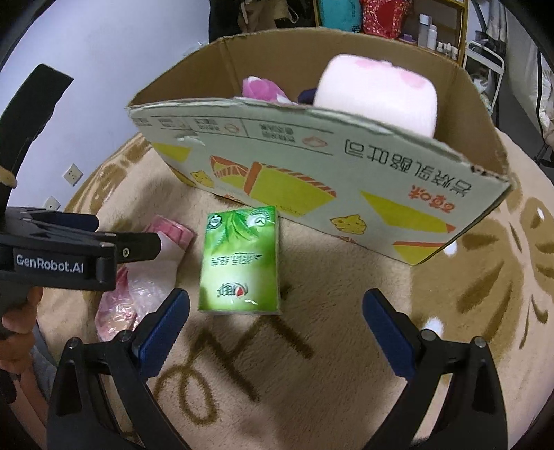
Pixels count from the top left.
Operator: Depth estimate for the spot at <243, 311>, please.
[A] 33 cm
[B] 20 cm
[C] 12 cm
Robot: C
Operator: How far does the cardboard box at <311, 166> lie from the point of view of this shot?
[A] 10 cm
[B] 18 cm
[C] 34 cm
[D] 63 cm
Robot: A
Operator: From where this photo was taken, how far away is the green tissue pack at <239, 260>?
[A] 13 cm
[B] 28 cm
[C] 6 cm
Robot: A
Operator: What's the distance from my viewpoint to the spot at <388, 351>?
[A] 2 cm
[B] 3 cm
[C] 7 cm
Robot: C
